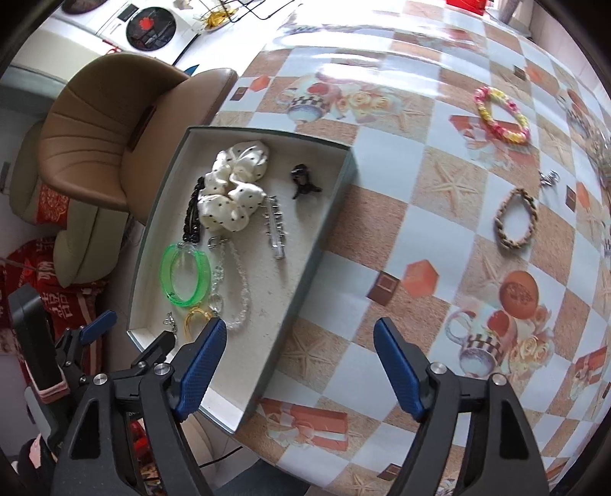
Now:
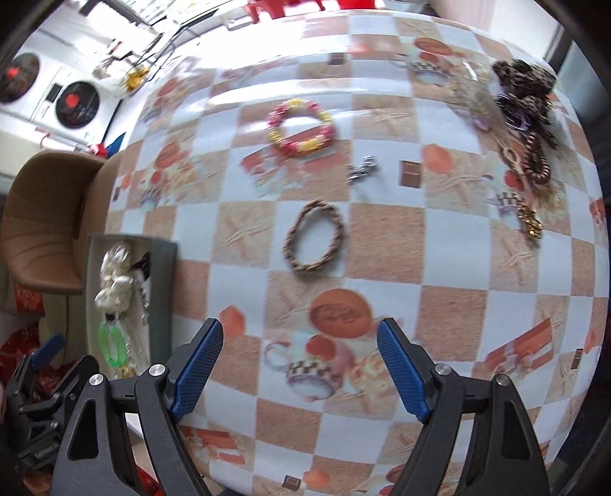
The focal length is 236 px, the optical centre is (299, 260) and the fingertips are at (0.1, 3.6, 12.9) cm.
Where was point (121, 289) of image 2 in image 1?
[247, 201]
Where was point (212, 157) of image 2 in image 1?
[412, 97]
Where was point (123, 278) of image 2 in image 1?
[254, 187]
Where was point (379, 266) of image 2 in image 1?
[549, 262]
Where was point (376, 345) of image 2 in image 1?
[533, 330]
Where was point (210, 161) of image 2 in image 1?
[410, 100]
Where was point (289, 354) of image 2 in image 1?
[472, 325]
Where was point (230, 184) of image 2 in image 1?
[437, 133]
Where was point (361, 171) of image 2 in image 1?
[547, 180]
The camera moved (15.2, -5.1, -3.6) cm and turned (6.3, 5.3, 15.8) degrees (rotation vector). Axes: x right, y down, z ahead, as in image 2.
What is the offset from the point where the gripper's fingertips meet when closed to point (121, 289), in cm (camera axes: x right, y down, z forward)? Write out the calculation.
Same point in image 1: (247, 201)
Lens distortion: too large to triangulate
Depth by eye ≈ 23.6 cm
Right of the camera ≈ -22.7 cm
Down from the camera ≈ 3.7 cm
Offset = (right, down, depth) - fingertips = (-22.7, 3.7, 23.6) - (0.1, 3.6, 12.9) = (-22.8, 0.1, 10.7) cm
Between the fingers? no
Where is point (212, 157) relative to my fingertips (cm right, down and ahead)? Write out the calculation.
Same point in image 1: (412, 97)
Lens distortion: too large to triangulate
Depth by eye ≈ 24.1 cm
Right of the camera ≈ -10.1 cm
Down from the camera ≈ -11.9 cm
Offset = (right, down, depth) - fingertips = (-10.1, -11.9, 24.1) - (0.1, 3.6, 12.9) = (-10.2, -15.5, 11.2) cm
Between the fingers? no
